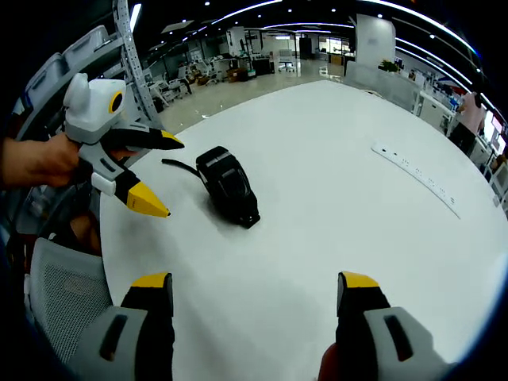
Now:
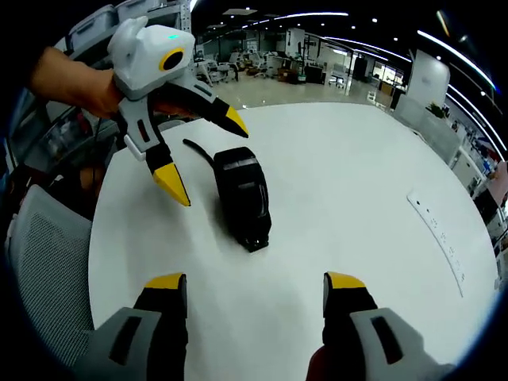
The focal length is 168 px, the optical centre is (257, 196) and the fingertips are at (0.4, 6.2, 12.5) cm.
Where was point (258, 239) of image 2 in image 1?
[250, 215]
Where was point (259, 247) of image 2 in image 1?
[253, 222]
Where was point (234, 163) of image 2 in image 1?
[214, 160]
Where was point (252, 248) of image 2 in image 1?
[247, 224]
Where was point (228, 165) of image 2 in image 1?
[210, 162]
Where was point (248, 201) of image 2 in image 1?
[232, 185]
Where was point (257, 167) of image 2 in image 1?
[232, 158]
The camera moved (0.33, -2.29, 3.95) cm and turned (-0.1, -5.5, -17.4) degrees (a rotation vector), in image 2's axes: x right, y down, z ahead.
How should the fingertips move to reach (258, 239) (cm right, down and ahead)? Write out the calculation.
In image 1: (250, 215)
Lens distortion: small
Corrected for the turn = (250, 215) rotated by (0.1, 5.5, 17.4) degrees = (261, 214)
Disparity in y = 214 - 239 = -25 px
Pixels from centre = 214 - 196 = 18 px
Depth = (focal length * move down - pixels from centre * move ahead) / disparity = (168 * (-2.29) - 18 * 3.95) / (-25) = (-384.72 - 71.1) / (-25) = -455.82 / (-25) = 18.2 cm
Right of the camera = (x - centre x) * depth / focal length = (258 - 257) * 18.2 / 168 = 0.1 cm
Down from the camera = (y - centre y) * depth / focal length = (239 - 196) * 18.2 / 168 = 4.7 cm
Offset = (right, down, depth) - fingertips = (0.1, 4.7, 18.2) - (0.4, 6.2, 12.5) = (-0.3, -1.5, 5.7) cm
Between the fingers? no
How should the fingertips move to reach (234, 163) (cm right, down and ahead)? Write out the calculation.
In image 1: (214, 160)
Lens distortion: too large to triangulate
Estimated depth: about 15.5 cm
Right of the camera = (x - centre x) * depth / focal length = (234 - 257) * 15.5 / 168 = -2.1 cm
Down from the camera = (y - centre y) * depth / focal length = (163 - 196) * 15.5 / 168 = -3.0 cm
Offset = (right, down, depth) - fingertips = (-2.1, -3.0, 15.5) - (0.4, 6.2, 12.5) = (-2.5, -9.2, 3.0) cm
Between the fingers? no
